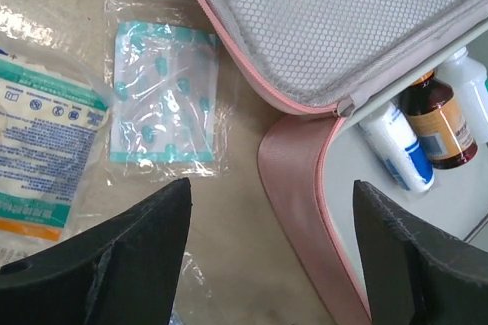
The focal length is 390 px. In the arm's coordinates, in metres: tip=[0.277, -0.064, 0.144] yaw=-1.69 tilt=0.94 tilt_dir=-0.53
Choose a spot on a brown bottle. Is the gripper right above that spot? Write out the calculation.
Brown bottle: at (429, 105)
Going straight down, the gripper lands at: (184, 158)
Gap right in the image: about 0.187 m
Gap up in the image: about 0.038 m
Image right, in the arm's axes = (cos(yaw), sin(yaw)) = (cos(-1.69), sin(-1.69)) = (-0.119, -0.993)
Image up, in the arm's axes = (-sin(yaw), cos(yaw)) = (0.993, -0.119)
Move = gap right * image right + gap up * image up = 0.187 * (-0.119, -0.993) + 0.038 * (0.993, -0.119) = (0.015, -0.190) m
Goal = tip + move = (0.277, -0.064) + (0.015, -0.190) = (0.292, -0.254) m
Distance to move = sqrt(0.015^2 + (-0.190)^2) = 0.191 m
Lined up (within 0.02 m)? 0.191 >= 0.02, so no
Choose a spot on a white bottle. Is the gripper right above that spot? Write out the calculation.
White bottle: at (387, 130)
Going straight down, the gripper lands at: (184, 158)
Gap right in the image: about 0.148 m
Gap up in the image: about 0.019 m
Image right, in the arm's axes = (cos(yaw), sin(yaw)) = (cos(-1.69), sin(-1.69)) = (-0.119, -0.993)
Image up, in the arm's axes = (-sin(yaw), cos(yaw)) = (0.993, -0.119)
Move = gap right * image right + gap up * image up = 0.148 * (-0.119, -0.993) + 0.019 * (0.993, -0.119) = (0.001, -0.149) m
Goal = tip + move = (0.277, -0.064) + (0.001, -0.149) = (0.278, -0.213) m
Distance to move = sqrt(0.001^2 + (-0.149)^2) = 0.149 m
Lined up (within 0.02 m)? 0.149 >= 0.02, so no
